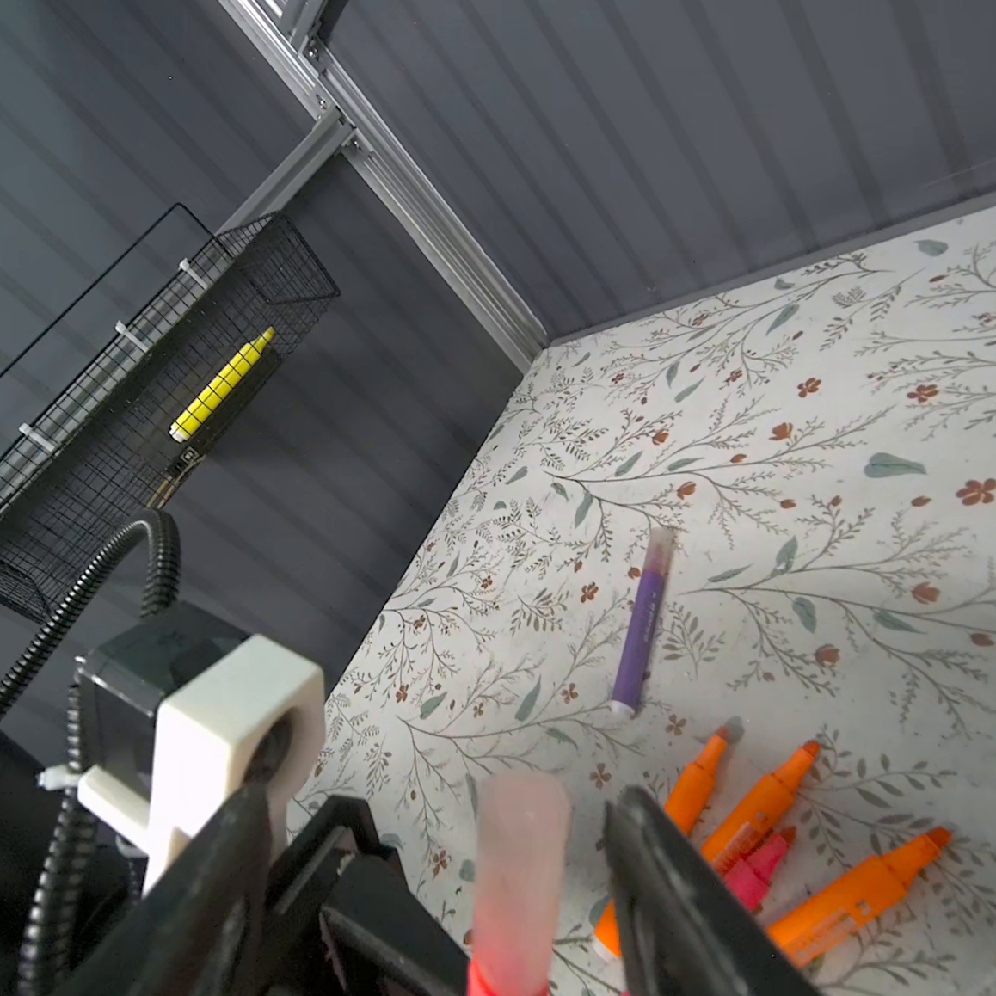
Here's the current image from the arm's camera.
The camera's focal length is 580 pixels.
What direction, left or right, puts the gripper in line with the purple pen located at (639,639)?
right
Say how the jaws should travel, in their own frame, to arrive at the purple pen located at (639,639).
right: 12.5 centimeters, down: 16.0 centimeters, forward: 23.6 centimeters
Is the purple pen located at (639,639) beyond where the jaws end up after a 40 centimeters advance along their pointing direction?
nope
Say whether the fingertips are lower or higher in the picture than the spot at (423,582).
lower
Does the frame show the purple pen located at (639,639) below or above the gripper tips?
above
